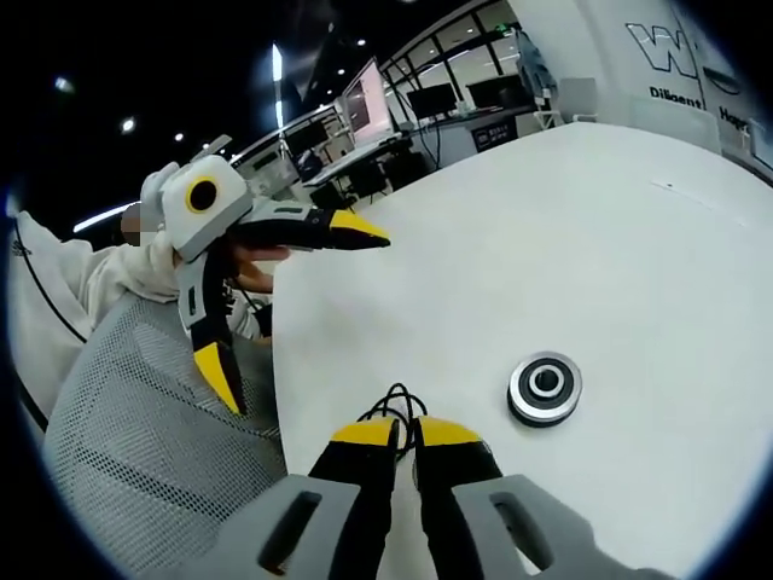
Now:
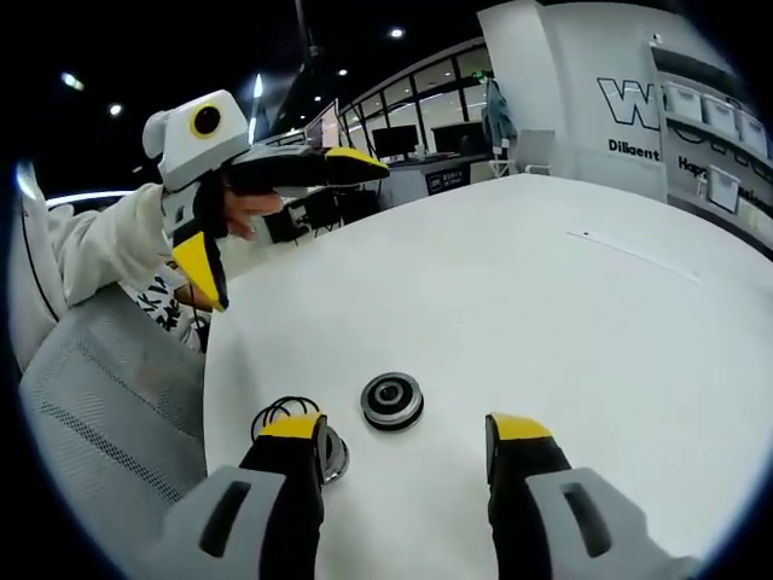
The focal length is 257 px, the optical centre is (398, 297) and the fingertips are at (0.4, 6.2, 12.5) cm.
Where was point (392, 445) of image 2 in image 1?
[541, 444]
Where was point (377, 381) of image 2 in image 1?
[532, 365]
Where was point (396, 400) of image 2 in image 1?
[557, 390]
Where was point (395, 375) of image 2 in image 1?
[547, 356]
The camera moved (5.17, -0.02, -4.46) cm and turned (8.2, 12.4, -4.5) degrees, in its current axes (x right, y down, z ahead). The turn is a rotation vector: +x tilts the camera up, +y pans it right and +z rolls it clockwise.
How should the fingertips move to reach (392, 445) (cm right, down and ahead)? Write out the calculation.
In image 1: (541, 444)
Lens distortion: too large to triangulate
Estimated depth ~ 14.7 cm
Right of the camera ~ -0.4 cm
Down from the camera ~ 9.6 cm
Offset = (right, down, depth) - fingertips = (-0.4, 9.6, 14.7) - (0.4, 6.2, 12.5) = (-0.8, 3.4, 2.2) cm
Would the fingertips close on that exact spot? no
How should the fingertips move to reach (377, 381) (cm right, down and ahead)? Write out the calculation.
In image 1: (532, 365)
Lens distortion: too large to triangulate
Estimated depth ~ 17.4 cm
Right of the camera ~ -1.5 cm
Down from the camera ~ 5.9 cm
Offset = (right, down, depth) - fingertips = (-1.5, 5.9, 17.4) - (0.4, 6.2, 12.5) = (-1.9, -0.3, 4.9) cm
Would the fingertips close on that exact spot? no
